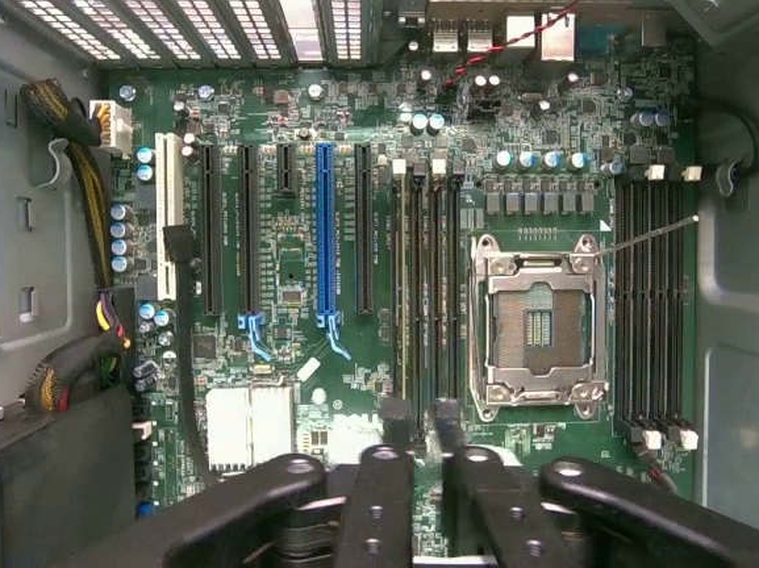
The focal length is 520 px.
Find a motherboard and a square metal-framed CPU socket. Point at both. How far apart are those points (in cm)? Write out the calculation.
Motherboard: at (407, 226), depth: about 28.0 cm
Square metal-framed CPU socket: at (536, 314), depth: about 28.5 cm
Offset in the image plane: about 8.6 cm
Depth offset = 28.5 - 28.0 = 0.5 cm
Total distance = sqrt(offset in the image plane^2 + depth offset^2) = sqrt(8.6^2 + 0.5^2) = 8.6 cm
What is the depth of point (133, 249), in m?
0.276
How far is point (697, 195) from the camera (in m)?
0.290
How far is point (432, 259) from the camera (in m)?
0.282
